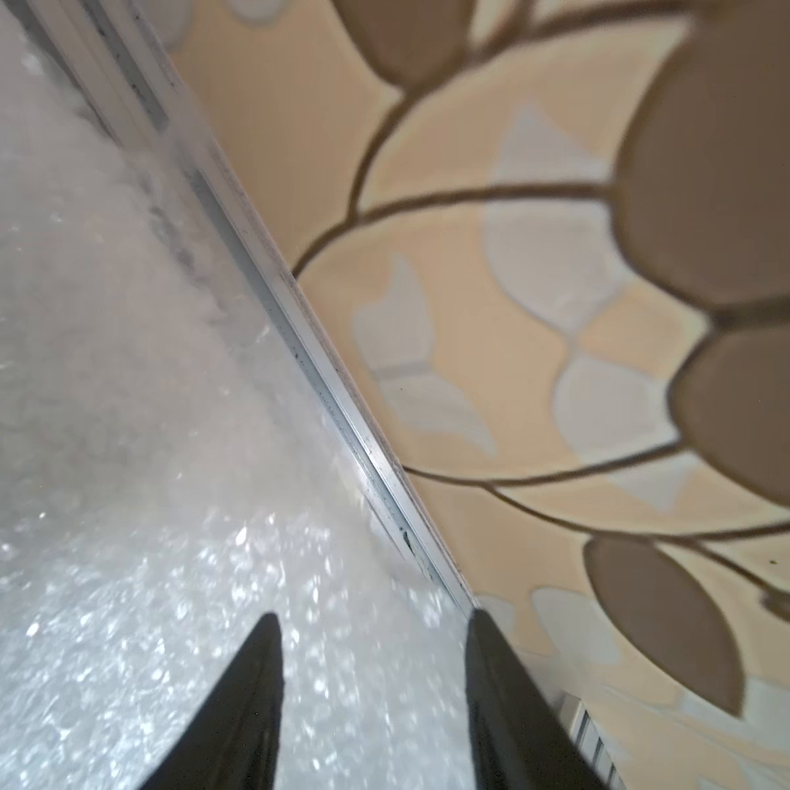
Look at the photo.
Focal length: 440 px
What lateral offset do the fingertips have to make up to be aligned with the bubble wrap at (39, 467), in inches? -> left: 3.9
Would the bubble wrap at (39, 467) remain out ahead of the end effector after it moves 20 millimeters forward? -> Yes.
